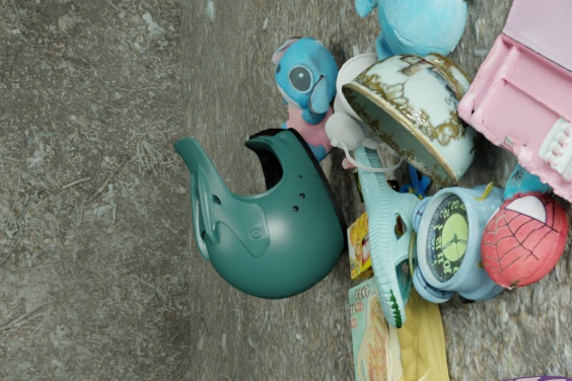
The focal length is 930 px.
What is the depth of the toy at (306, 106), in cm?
143.5
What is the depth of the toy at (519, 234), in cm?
83.3
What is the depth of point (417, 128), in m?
0.923
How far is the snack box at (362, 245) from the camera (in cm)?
125.9
